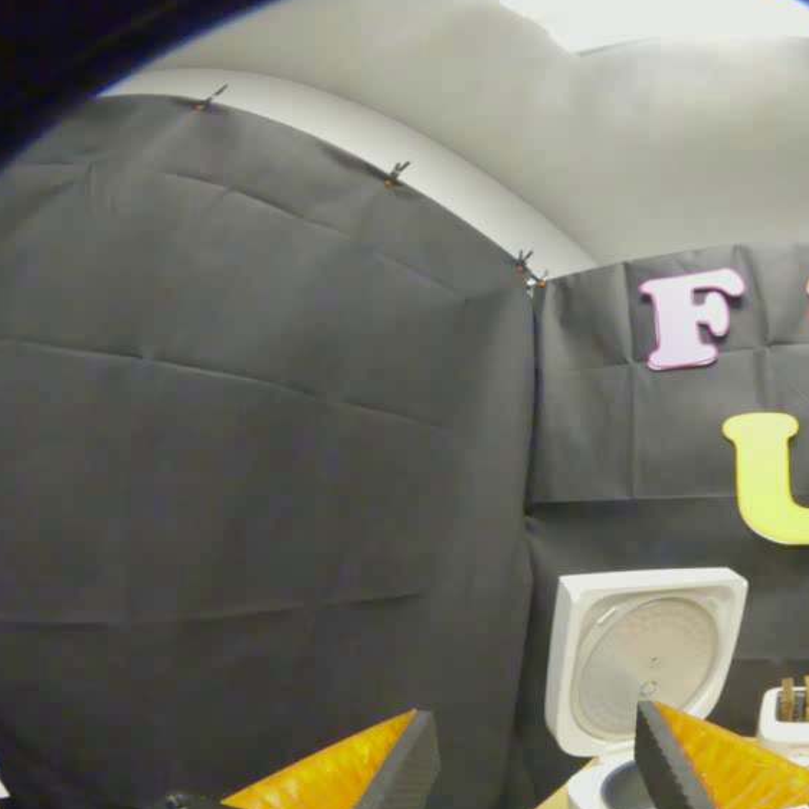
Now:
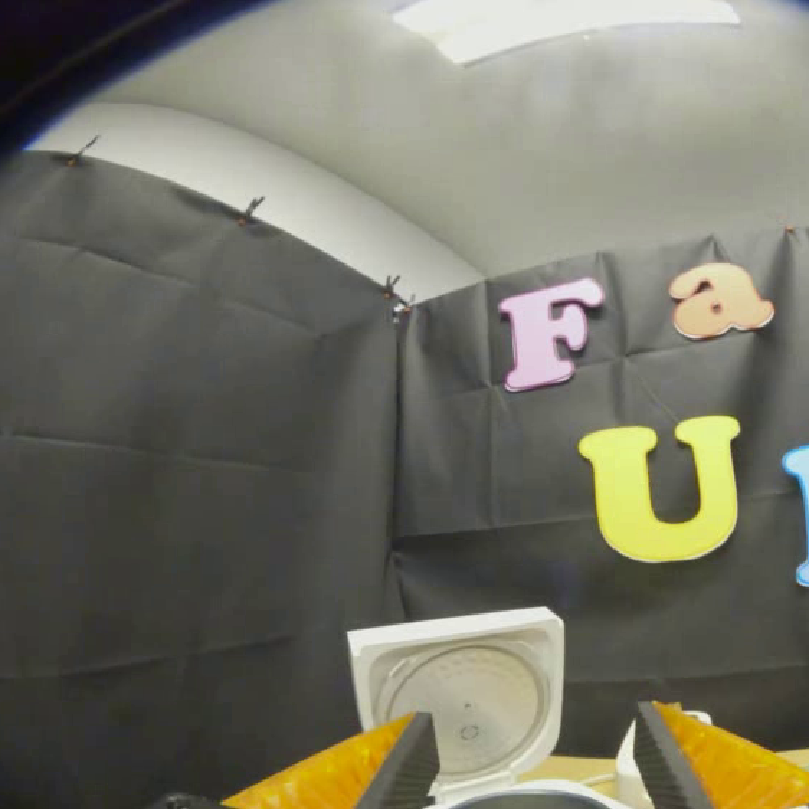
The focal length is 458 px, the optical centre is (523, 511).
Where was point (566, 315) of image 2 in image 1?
[708, 302]
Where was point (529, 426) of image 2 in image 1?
[672, 404]
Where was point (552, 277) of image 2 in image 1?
[691, 264]
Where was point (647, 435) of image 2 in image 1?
[788, 422]
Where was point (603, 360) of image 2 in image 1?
[746, 348]
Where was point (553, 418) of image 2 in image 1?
[696, 398]
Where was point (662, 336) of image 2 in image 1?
[801, 330]
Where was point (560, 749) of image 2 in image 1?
hidden
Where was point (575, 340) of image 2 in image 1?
[717, 326]
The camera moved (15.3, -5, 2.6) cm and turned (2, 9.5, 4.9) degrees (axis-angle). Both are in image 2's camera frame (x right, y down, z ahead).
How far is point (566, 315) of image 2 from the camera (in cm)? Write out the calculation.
Same point in image 1: (708, 302)
Lens distortion: too large to triangulate
Depth by eye: about 112.0 cm
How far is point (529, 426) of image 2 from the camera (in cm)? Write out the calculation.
Same point in image 1: (672, 404)
Lens distortion: too large to triangulate
Depth by eye: about 110.2 cm
